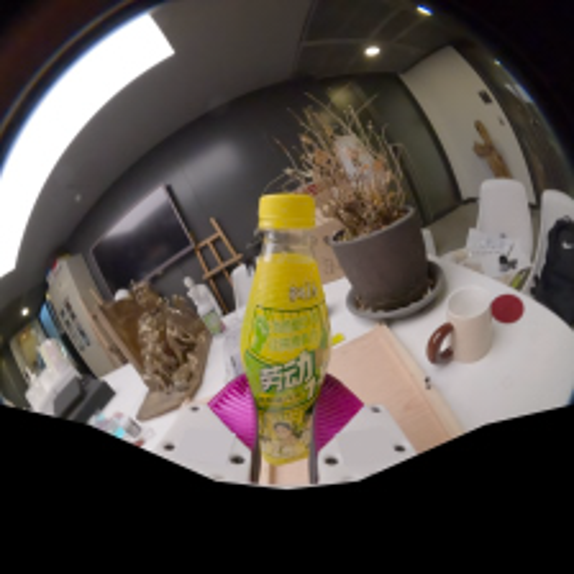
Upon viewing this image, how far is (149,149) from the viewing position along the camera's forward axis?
2008mm

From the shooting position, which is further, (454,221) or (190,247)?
(454,221)

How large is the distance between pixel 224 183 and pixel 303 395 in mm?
2591

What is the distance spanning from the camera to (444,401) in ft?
0.749

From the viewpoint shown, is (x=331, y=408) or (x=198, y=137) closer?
(x=331, y=408)

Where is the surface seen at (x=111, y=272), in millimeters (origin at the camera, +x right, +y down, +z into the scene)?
(-2348, -178, 2290)

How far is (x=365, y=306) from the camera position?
21.13 inches

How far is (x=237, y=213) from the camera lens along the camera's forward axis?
2.389 m

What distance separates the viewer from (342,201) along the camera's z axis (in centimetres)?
45.4

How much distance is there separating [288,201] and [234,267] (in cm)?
253.0

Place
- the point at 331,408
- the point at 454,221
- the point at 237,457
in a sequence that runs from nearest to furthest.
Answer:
1. the point at 237,457
2. the point at 331,408
3. the point at 454,221

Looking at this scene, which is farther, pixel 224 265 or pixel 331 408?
pixel 224 265

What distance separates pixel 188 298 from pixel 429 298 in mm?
2659

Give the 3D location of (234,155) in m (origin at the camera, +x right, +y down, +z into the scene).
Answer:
(-0.605, -1.500, 2.198)

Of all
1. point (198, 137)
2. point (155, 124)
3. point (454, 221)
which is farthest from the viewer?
point (454, 221)

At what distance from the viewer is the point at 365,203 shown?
450 millimetres

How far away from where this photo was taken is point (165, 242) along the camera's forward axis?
2.289m

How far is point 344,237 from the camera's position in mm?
527

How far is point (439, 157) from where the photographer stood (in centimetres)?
254.2

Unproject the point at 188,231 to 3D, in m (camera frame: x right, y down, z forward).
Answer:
(-1.110, -0.610, 2.294)

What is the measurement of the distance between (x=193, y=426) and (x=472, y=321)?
13.34 inches

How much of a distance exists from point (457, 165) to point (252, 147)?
3.298 metres

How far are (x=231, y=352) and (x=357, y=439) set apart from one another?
26.31 inches
